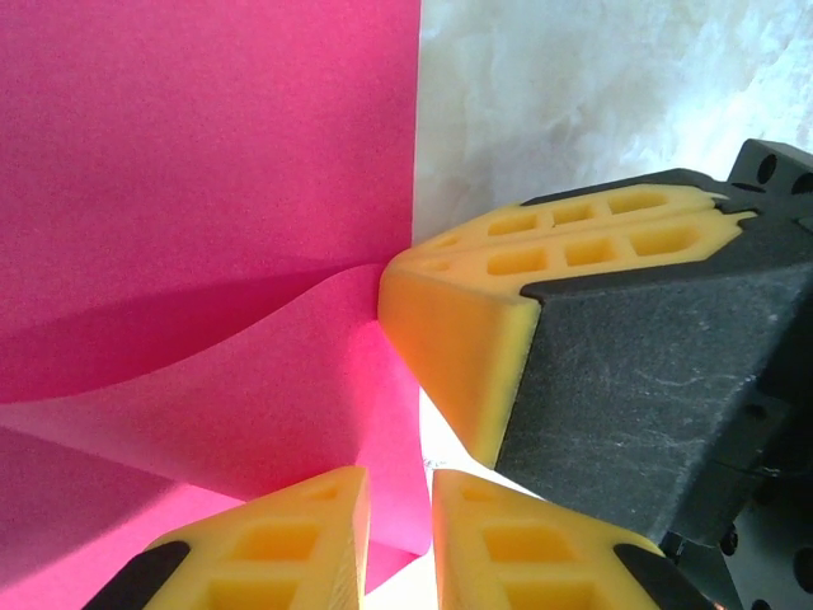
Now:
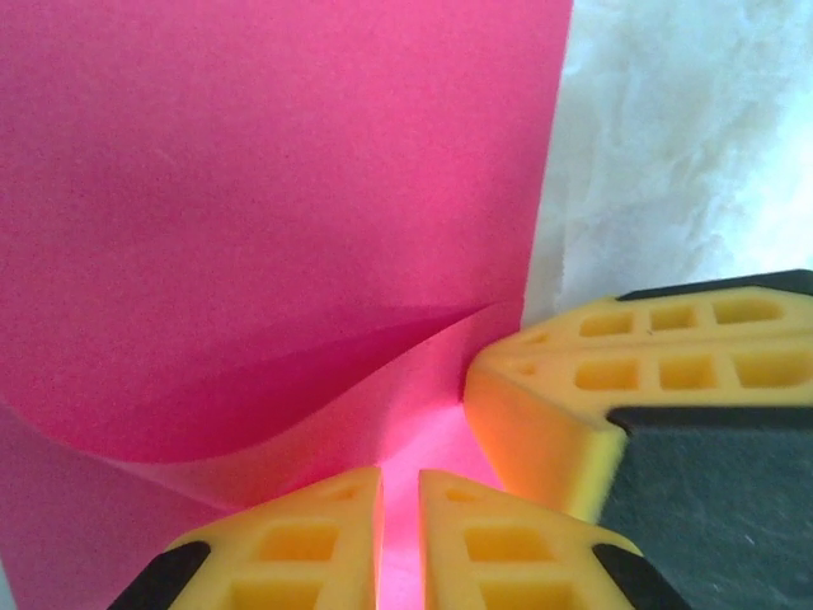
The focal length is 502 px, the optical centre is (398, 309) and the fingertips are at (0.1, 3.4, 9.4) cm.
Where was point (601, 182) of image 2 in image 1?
[477, 143]
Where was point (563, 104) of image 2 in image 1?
[425, 68]
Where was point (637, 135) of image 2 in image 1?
[509, 98]
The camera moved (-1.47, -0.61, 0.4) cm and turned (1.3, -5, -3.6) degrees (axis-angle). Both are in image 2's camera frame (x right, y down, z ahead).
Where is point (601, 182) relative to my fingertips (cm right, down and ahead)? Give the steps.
Match in image 1: (477, 143)
Lens distortion: small
Without the rotation = (477, 143) rotated by (-1.3, 5, 3.6) degrees = (532, 159)
Shift in x = 532 - 601 = -69 px
Pixels from centre = 532 - 398 = 134 px
Depth = (focal length × move right - pixels from centre × move ahead) / shift = (502 × (-1.47) - 134 × 0.4) / (-69) = (-737.94 - 53.6) / (-69) = -791.54 / (-69) = 11.5 cm
Right of the camera = (x - centre x) × depth / focal length = (601 - 398) × 11.5 / 502 = 4.7 cm
Down from the camera = (y - centre y) × depth / focal length = (182 - 309) × 11.5 / 502 = -2.9 cm
Offset = (right, down, depth) - fingertips = (4.7, -2.9, 11.5) - (0.1, 3.4, 9.4) = (4.6, -6.3, 2.1) cm
If I closed now, would that point be between the fingertips? no
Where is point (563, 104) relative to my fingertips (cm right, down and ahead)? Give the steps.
Match in image 1: (425, 68)
Lens distortion: small
Without the rotation = (425, 68) rotated by (-1.3, 5, 3.6) degrees = (483, 83)
Shift in x = 483 - 563 = -80 px
Pixels from centre = 483 - 398 = 85 px
Depth = (focal length × move right - pixels from centre × move ahead) / shift = (502 × (-1.47) - 85 × 0.4) / (-80) = (-737.94 - 34) / (-80) = -771.94 / (-80) = 9.6 cm
Right of the camera = (x - centre x) × depth / focal length = (563 - 398) × 9.6 / 502 = 3.2 cm
Down from the camera = (y - centre y) × depth / focal length = (104 - 309) × 9.6 / 502 = -3.9 cm
Offset = (right, down, depth) - fingertips = (3.2, -3.9, 9.6) - (0.1, 3.4, 9.4) = (3.1, -7.3, 0.2) cm
If I closed now, would that point be between the fingertips? no
